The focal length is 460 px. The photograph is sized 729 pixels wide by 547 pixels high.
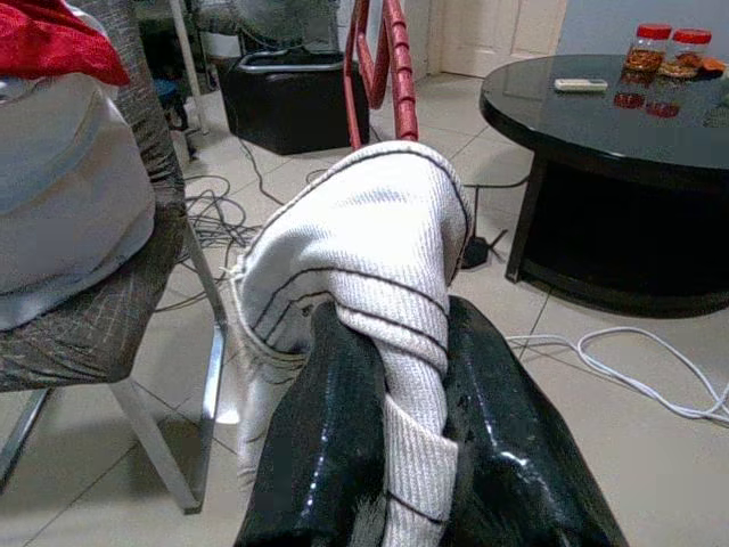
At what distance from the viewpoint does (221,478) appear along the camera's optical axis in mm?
818

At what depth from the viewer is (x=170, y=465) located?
2.213ft

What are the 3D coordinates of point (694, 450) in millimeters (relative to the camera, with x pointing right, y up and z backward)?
(610, -335, -860)

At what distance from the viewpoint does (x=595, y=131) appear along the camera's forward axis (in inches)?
37.85

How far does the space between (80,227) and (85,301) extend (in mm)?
91

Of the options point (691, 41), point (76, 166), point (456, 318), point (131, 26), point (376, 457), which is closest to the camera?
point (376, 457)

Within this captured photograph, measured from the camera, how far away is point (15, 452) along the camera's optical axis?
2.753ft

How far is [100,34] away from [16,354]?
36.4cm

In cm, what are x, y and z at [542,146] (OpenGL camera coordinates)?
(37.0, 26.4, -96.7)

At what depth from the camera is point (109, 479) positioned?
816mm

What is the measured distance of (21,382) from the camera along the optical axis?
514mm

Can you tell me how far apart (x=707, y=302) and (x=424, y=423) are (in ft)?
4.326

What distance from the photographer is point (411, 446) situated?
0.062m

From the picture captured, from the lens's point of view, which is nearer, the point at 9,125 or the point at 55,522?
the point at 9,125

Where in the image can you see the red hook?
[383,67]

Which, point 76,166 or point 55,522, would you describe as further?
point 55,522

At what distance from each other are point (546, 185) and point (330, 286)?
3.683 ft

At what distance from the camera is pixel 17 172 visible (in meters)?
0.451
